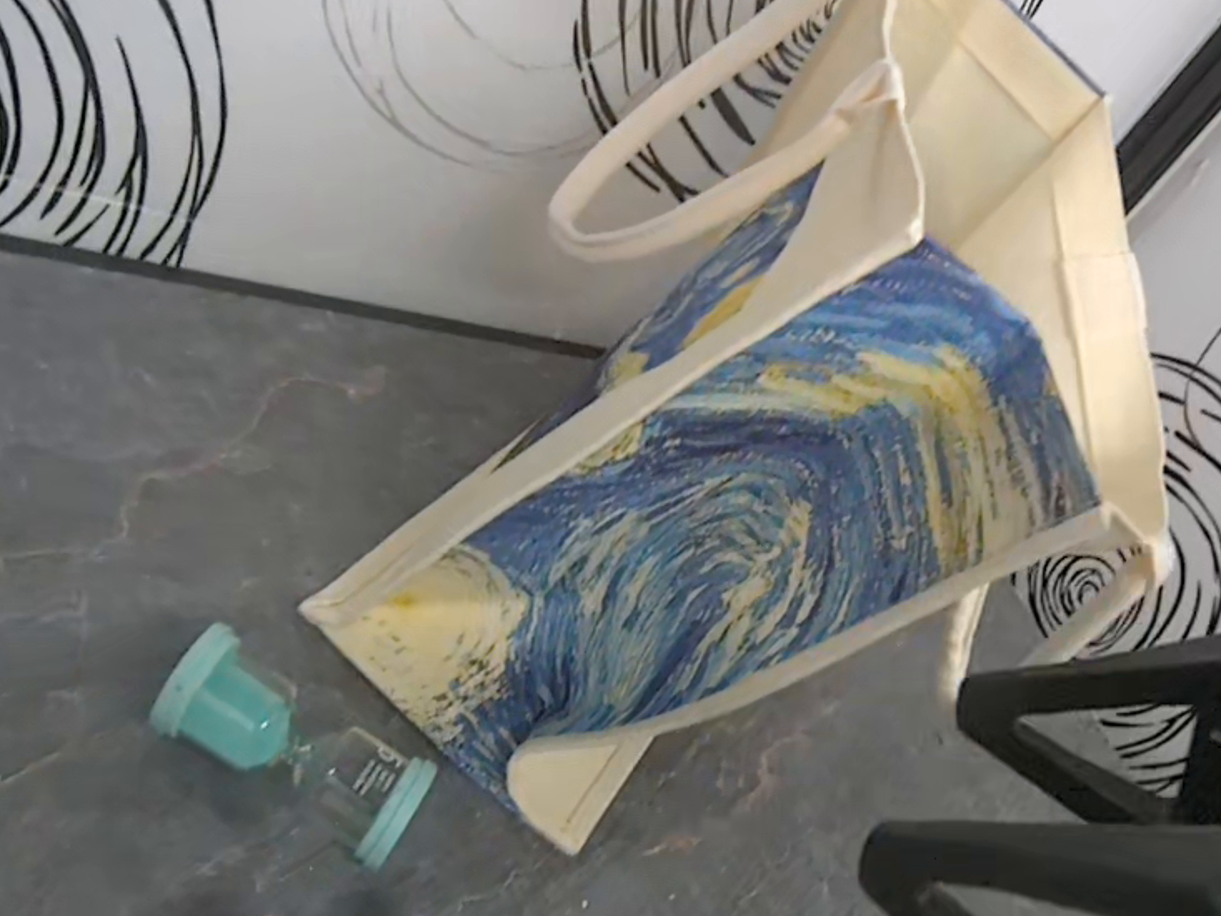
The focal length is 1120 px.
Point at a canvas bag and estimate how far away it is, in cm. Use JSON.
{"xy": [870, 422], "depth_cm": 39.9}
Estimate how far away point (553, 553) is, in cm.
45.9
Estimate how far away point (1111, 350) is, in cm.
49.9
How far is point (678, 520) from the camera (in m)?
0.444
